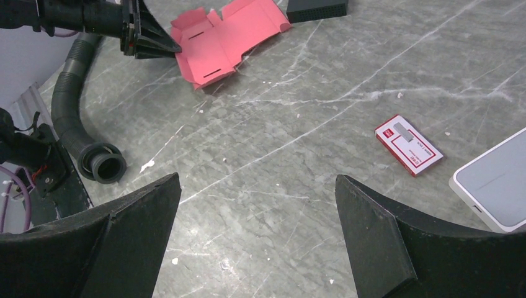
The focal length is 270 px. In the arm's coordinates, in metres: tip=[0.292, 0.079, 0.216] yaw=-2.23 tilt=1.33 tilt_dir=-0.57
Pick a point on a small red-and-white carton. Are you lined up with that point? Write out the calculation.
Small red-and-white carton: at (417, 154)
Where the gripper would land, going straight down: (322, 233)
Offset right in the image: about 0.119 m
Offset up in the image: about 0.080 m
Image right, in the arm's axes = (cos(yaw), sin(yaw)) = (cos(-2.23), sin(-2.23)) = (-0.612, -0.790)
Image up, in the arm's axes = (-sin(yaw), cos(yaw)) = (0.790, -0.612)
Move = offset right * image right + offset up * image up = 0.119 * (-0.612, -0.790) + 0.080 * (0.790, -0.612) = (-0.010, -0.143) m
Goal = tip + move = (0.292, 0.079) + (-0.010, -0.143) = (0.282, -0.064) m
Distance to move = sqrt((-0.010)^2 + (-0.143)^2) = 0.143 m
Lined up (within 0.02 m)? 0.143 >= 0.02, so no
